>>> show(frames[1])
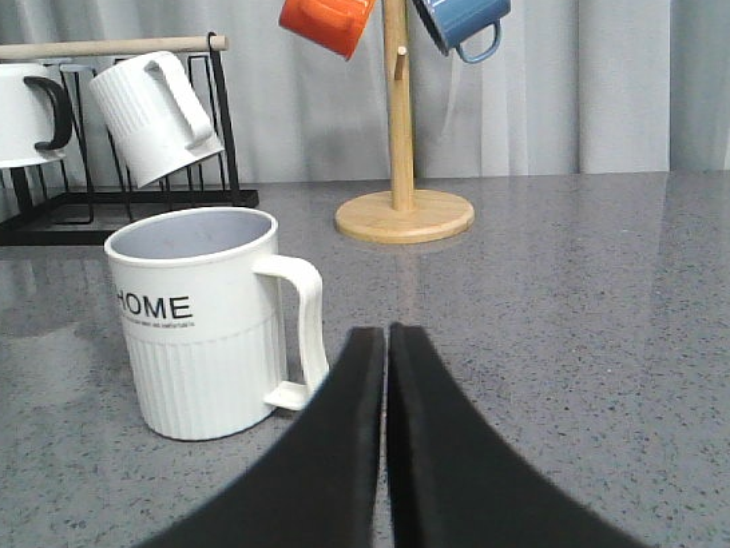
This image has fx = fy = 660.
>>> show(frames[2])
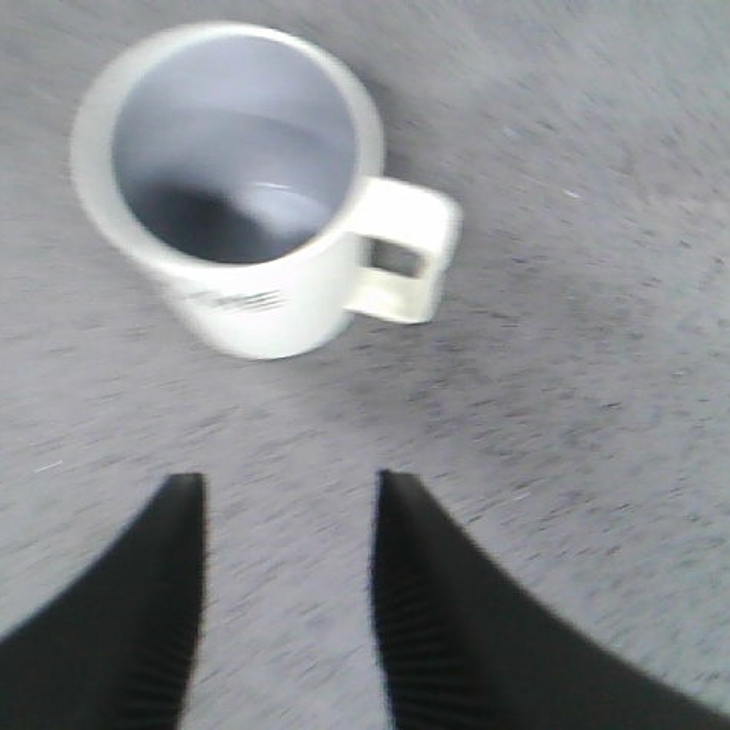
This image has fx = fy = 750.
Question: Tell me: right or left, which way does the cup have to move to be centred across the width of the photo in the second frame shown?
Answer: Right

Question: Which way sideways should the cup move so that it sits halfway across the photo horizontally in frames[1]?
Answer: Right

